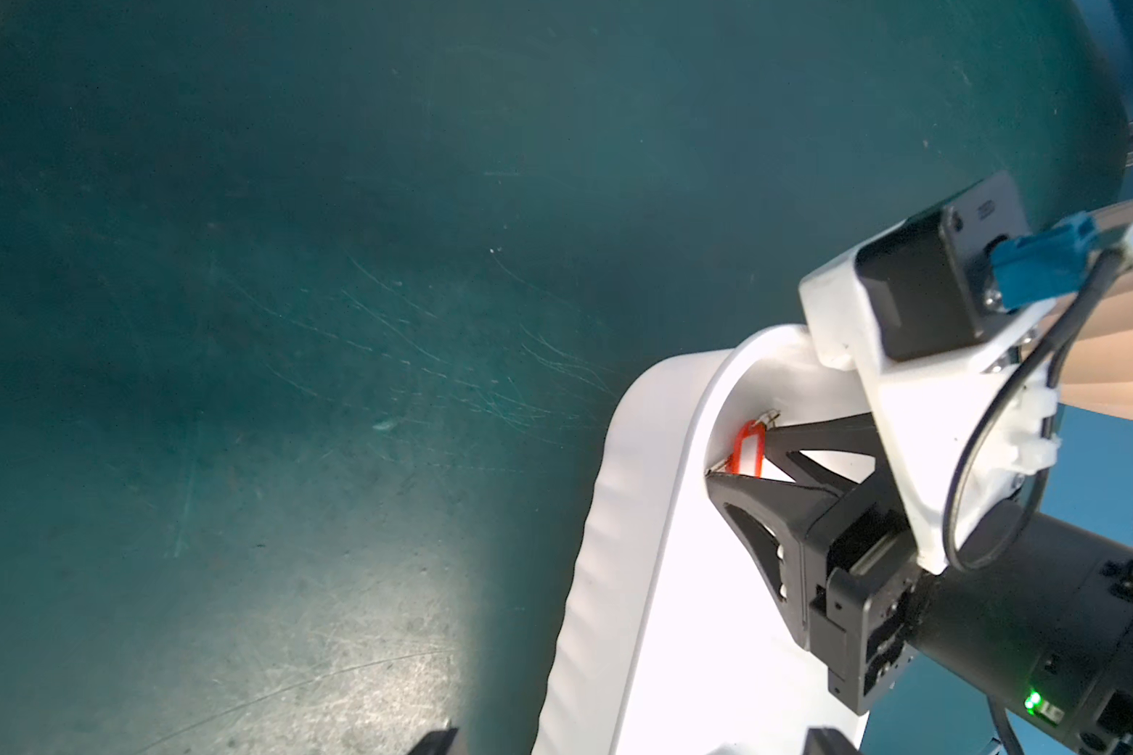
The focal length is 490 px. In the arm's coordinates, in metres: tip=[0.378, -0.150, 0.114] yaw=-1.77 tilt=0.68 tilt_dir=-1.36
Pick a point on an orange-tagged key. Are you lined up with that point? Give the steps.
Orange-tagged key: pixel (747, 450)
Where the gripper would land if it went straight down: (467, 545)
Offset right in the picture ≈ 0.131 m
Offset up in the picture ≈ 0.018 m
Picture right, in the arm's axes = (cos(yaw), sin(yaw)) = (cos(-1.77), sin(-1.77)) = (-0.198, -0.980)
Picture up, in the arm's axes = (-sin(yaw), cos(yaw)) = (0.980, -0.198)
Move = offset right × picture right + offset up × picture up = 0.131 × (-0.198, -0.980) + 0.018 × (0.980, -0.198) = (-0.008, -0.132) m
New position = tip + move = (0.378, -0.150) + (-0.008, -0.132) = (0.370, -0.282) m
Length of the move = √((-0.008)² + (-0.132)²) = 0.132 m
Lined up (within 0.02 m)? 0.132 ≥ 0.02, so no
